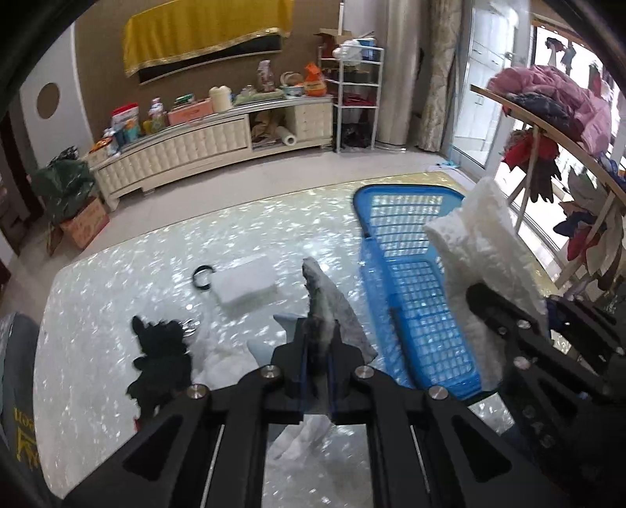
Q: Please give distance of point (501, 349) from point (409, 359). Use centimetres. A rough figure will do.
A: 7 cm
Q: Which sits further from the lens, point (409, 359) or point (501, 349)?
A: point (409, 359)
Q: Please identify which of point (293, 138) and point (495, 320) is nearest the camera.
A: point (495, 320)
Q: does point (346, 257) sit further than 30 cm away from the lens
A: yes
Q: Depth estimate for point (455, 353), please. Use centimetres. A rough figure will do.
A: 28 cm
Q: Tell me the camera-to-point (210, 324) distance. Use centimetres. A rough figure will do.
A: 31 cm
